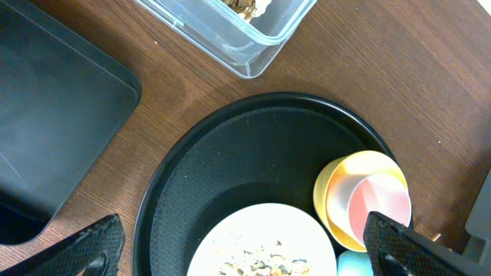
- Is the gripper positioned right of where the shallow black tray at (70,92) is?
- Yes.
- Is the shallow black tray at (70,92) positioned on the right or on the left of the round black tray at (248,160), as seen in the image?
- Left.
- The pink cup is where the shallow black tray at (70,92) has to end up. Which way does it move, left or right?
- Right.
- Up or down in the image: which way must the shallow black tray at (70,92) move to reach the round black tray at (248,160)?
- Down.
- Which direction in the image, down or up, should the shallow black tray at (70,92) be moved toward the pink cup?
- Down.
